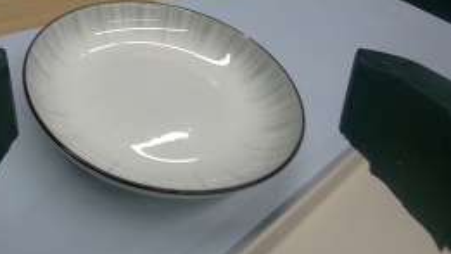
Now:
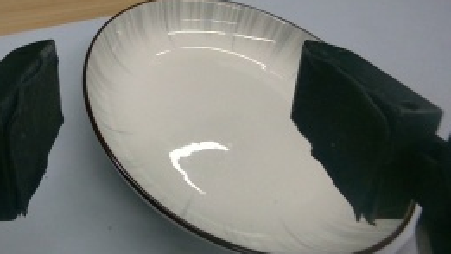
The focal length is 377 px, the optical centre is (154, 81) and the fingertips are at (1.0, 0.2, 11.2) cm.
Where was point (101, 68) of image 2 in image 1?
[41, 64]
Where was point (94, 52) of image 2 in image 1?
[33, 52]
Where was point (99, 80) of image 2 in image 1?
[39, 73]
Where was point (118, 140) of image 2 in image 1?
[55, 120]
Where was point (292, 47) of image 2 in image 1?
[214, 37]
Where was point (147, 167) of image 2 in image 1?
[80, 139]
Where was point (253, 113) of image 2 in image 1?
[180, 92]
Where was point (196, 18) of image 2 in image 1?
[128, 18]
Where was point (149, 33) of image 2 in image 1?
[86, 33]
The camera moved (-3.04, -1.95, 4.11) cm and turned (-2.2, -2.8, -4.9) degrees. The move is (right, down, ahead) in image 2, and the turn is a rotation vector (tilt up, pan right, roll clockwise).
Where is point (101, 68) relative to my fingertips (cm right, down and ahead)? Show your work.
Match in image 1: (41, 64)
Lens distortion: small
With the camera's turn undone = (41, 64) rotated by (2.2, 2.8, 4.9) degrees = (63, 41)
Parallax in x = 63 − 101 = -38 px
Pixels from centre = 63 − 154 = -91 px
Depth = (focal length × move right − pixels from centre × move ahead) ÷ parallax = (377 × (-3.04) − (-91) × 4.11) ÷ (-38) = (-1146.08 − (-374.01)) ÷ (-38) = -772.07 ÷ (-38) = 20.3 cm
Right of the camera = (x − centre x) × depth ÷ focal length = (101 − 154) × 20.3 ÷ 377 = -2.9 cm
Down from the camera = (y − centre y) × depth ÷ focal length = (68 − 81) × 20.3 ÷ 377 = -0.7 cm
From the fingertips = (right, down, depth) − fingertips = (-2.9, -0.7, 20.3) − (1.0, 0.2, 11.2) = (-3.9, -0.9, 9.1) cm
Between the fingers? no
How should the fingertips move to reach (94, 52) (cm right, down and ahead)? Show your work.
Match in image 1: (33, 52)
Lens distortion: small
With the camera's turn undone = (33, 52) rotated by (2.2, 2.8, 4.9) degrees = (56, 29)
Parallax in x = 56 − 94 = -38 px
Pixels from centre = 56 − 154 = -98 px
Depth = (focal length × move right − pixels from centre × move ahead) ÷ parallax = (377 × (-3.04) − (-98) × 4.11) ÷ (-38) = (-1146.08 − (-402.78)) ÷ (-38) = -743.3 ÷ (-38) = 19.6 cm
Right of the camera = (x − centre x) × depth ÷ focal length = (94 − 154) × 19.6 ÷ 377 = -3.1 cm
Down from the camera = (y − centre y) × depth ÷ focal length = (52 − 81) × 19.6 ÷ 377 = -1.5 cm
From the fingertips = (right, down, depth) − fingertips = (-3.1, -1.5, 19.6) − (1.0, 0.2, 11.2) = (-4.1, -1.7, 8.4) cm
Between the fingers? no
